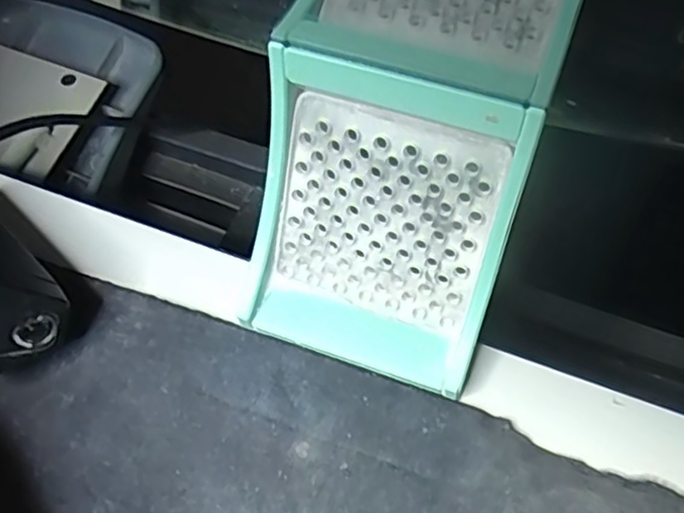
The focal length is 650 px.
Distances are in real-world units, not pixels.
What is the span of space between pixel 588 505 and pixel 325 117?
135mm

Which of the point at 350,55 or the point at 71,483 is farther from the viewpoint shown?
the point at 71,483

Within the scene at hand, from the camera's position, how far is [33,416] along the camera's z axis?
0.684 feet

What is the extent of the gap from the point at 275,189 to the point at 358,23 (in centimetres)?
5.4

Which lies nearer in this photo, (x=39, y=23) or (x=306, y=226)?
(x=306, y=226)

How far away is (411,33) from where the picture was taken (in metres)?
0.18

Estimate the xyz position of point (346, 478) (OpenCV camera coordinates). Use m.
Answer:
(0.001, 0.066, 0.191)

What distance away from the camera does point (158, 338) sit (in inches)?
8.51

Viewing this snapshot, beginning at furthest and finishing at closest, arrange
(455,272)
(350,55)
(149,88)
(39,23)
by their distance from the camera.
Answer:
(39,23) > (149,88) > (455,272) > (350,55)

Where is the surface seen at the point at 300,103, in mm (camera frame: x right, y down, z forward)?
(-12, -44, 189)

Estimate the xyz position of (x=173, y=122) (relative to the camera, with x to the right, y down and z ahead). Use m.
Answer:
(-0.097, -0.077, 0.380)

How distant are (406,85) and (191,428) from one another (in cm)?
12.1

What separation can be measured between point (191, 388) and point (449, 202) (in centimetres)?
10.0

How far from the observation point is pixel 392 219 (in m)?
0.19

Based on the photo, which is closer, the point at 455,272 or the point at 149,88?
the point at 455,272

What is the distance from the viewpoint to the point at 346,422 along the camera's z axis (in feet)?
0.65

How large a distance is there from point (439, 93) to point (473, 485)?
4.40 inches

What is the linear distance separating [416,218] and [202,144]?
0.699ft

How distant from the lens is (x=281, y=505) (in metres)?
0.19

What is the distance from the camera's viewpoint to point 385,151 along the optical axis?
187 millimetres

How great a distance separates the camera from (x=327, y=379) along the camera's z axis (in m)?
0.20

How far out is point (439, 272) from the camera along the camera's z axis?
0.641 feet

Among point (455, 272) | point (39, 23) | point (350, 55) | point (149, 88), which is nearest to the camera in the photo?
point (350, 55)
